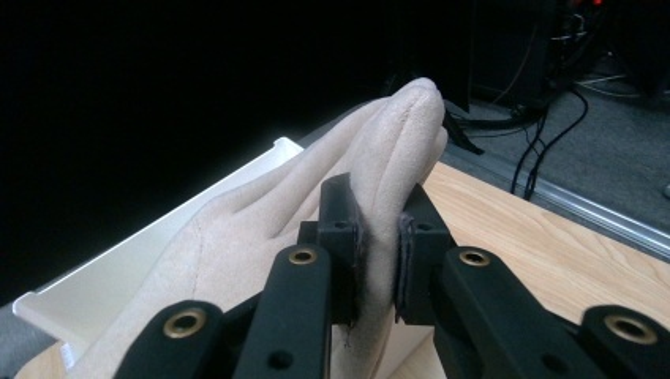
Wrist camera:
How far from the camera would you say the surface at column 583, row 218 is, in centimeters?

Approximately 109.5 cm.

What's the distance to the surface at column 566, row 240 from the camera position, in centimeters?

Approximately 38.2 cm.

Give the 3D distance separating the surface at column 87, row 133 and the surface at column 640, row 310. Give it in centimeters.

Approximately 102.7 cm.

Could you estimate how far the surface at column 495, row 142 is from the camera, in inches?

Approximately 56.9 in.

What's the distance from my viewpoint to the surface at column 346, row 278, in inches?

Approximately 3.1 in.

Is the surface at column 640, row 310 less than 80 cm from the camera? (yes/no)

Yes.

